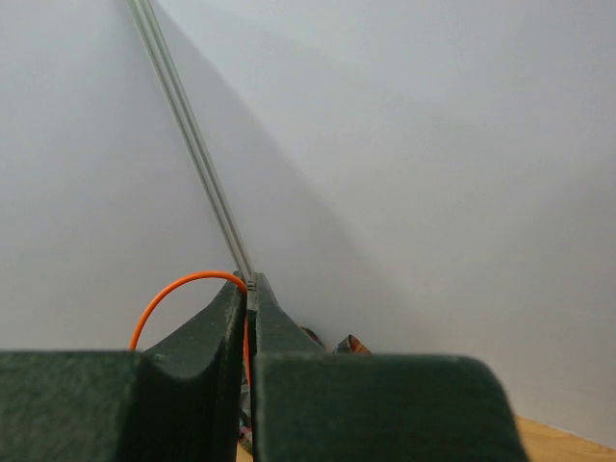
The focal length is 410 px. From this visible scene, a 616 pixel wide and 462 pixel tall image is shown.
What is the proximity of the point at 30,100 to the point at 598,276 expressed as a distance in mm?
914

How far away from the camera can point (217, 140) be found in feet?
2.944

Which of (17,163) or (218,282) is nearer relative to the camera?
(17,163)

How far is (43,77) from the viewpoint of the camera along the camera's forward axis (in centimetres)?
70.7

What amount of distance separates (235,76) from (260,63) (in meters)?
0.077

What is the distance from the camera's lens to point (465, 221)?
617mm

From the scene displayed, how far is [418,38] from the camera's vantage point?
0.531 metres

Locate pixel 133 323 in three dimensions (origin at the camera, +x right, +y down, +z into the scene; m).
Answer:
(-0.376, 0.200, 0.857)

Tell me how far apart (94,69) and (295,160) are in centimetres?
43.8

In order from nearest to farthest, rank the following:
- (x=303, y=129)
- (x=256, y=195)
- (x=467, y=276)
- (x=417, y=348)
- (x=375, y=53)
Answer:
(x=375, y=53)
(x=467, y=276)
(x=303, y=129)
(x=417, y=348)
(x=256, y=195)

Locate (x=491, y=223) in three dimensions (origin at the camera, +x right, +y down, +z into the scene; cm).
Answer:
(24.9, -1.0, 59.3)

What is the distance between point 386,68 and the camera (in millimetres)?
576

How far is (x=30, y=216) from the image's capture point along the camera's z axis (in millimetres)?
703

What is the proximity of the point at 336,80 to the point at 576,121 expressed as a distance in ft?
1.030

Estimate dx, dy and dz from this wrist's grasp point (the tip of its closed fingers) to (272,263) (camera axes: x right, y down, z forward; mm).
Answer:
(-65, 58, 837)

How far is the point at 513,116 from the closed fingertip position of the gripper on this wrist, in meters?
0.473

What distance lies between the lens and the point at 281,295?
3.377 ft

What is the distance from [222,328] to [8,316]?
0.798 metres

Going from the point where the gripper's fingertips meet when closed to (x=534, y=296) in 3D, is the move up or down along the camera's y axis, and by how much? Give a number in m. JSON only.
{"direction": "down", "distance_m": 0.073}

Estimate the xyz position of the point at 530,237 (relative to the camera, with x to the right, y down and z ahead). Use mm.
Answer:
(288, 8, 568)

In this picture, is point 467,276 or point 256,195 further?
point 256,195

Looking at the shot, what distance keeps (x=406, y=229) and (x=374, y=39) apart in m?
0.292

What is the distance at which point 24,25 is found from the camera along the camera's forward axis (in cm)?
68.0

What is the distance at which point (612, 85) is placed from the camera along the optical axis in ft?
1.446

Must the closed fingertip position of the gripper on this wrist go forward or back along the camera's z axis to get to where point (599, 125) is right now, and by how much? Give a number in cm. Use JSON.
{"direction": "forward", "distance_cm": 31.6}

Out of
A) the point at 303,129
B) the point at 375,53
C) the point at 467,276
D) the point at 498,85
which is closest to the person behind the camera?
the point at 498,85

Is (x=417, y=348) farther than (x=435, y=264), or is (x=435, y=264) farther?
(x=417, y=348)
